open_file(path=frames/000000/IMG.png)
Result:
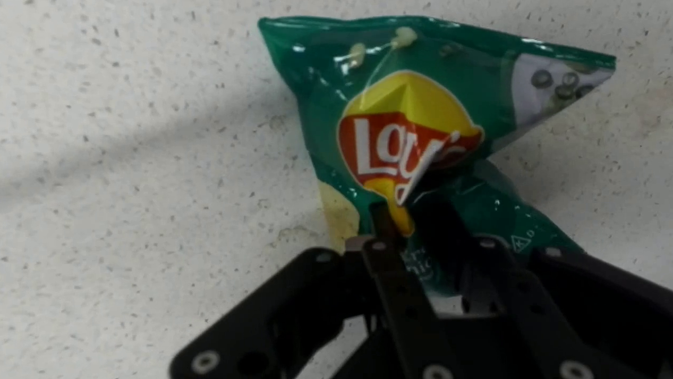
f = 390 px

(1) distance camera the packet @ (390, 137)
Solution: 137 millimeters.
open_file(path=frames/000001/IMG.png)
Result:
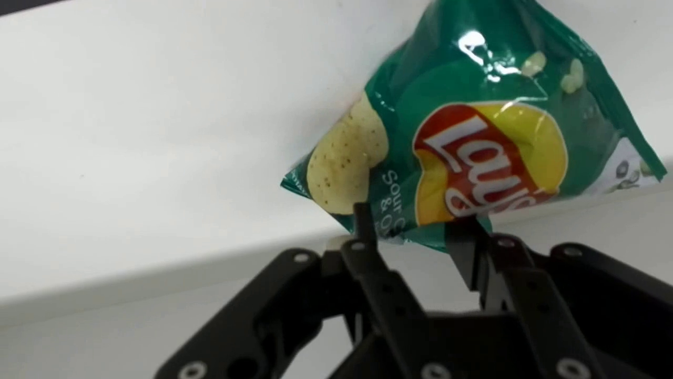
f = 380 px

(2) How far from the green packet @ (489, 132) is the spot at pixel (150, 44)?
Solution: 124 millimeters.
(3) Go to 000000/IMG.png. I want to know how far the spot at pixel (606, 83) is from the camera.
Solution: 223 millimeters.
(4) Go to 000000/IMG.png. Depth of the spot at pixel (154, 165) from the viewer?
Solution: 177 millimeters.
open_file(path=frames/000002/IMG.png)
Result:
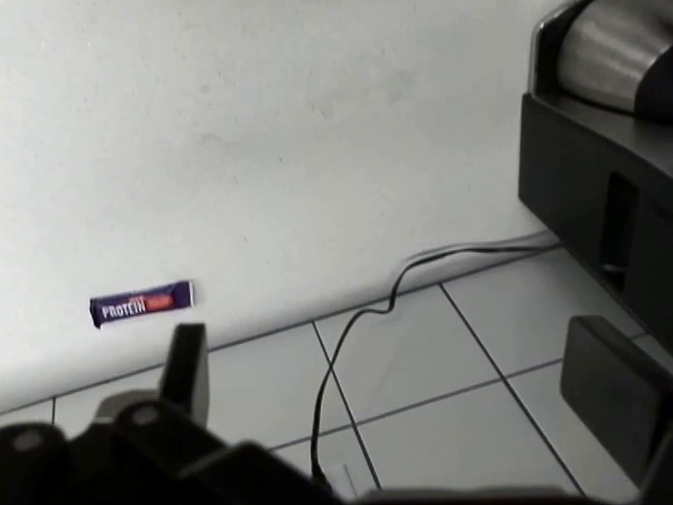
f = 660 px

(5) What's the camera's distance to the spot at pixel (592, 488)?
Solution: 755 millimeters.
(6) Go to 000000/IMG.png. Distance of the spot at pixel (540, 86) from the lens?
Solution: 130 millimeters.
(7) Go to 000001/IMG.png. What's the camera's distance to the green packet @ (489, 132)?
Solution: 122 millimeters.
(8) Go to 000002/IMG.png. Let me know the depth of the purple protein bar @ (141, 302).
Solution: 902 millimeters.
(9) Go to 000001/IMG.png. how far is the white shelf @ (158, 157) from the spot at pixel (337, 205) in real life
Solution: 102 millimeters.
